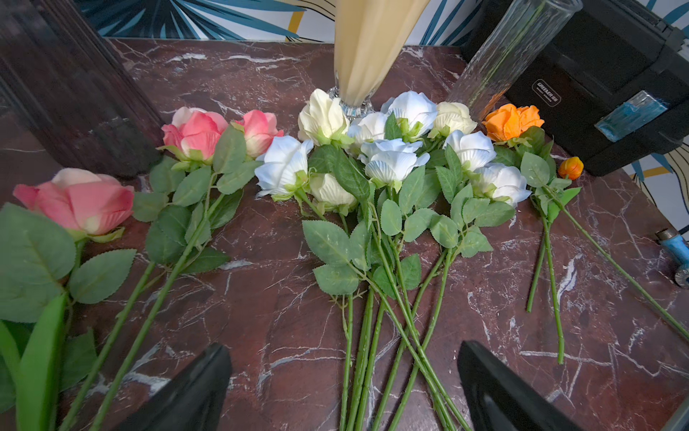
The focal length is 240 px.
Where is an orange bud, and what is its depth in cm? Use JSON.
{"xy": [570, 169], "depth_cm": 46.2}
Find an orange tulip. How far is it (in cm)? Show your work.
Position in the image: (508, 121)
Edge pixels: (504, 105), (519, 135)
Apparent span = sqrt((519 - 504)^2 + (135 - 105)^2) = 34 px
True span ≈ 5.8 cm
Depth = focal length * true span / apparent span = 240 * 5.8 / 34 = 40.9 cm
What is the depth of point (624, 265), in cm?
41.7
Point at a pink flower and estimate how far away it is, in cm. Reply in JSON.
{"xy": [84, 201], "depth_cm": 21.7}
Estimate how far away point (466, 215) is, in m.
0.335
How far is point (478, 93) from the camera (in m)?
0.407
